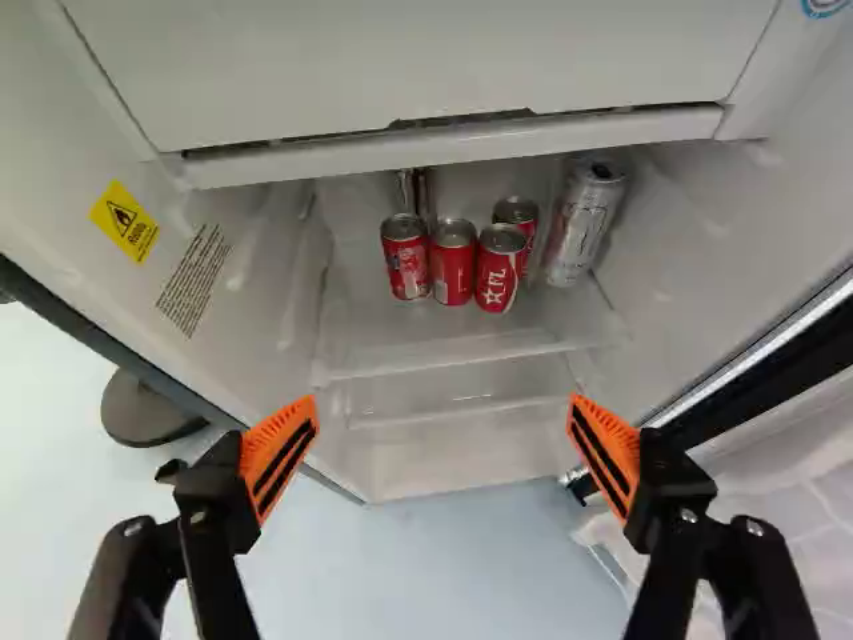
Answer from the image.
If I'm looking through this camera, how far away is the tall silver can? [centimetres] 36.4
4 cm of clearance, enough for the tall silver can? No
